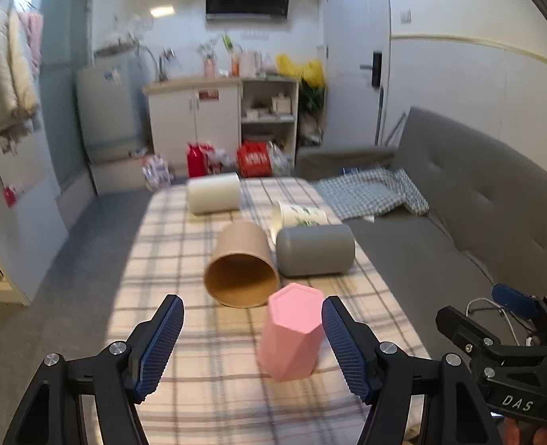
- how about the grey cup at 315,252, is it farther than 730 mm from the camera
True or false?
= false
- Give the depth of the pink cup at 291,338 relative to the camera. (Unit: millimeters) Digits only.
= 178
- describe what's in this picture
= A black gripper with open jaws faces a plaid-covered table with several cups on it, with a grey padded seat to the right and a cabinet behind.
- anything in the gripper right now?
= No, the jaws are open and empty
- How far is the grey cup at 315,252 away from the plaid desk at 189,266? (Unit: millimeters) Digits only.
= 188
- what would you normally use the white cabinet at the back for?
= It's for storing things.
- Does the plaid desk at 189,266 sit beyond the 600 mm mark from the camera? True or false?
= false
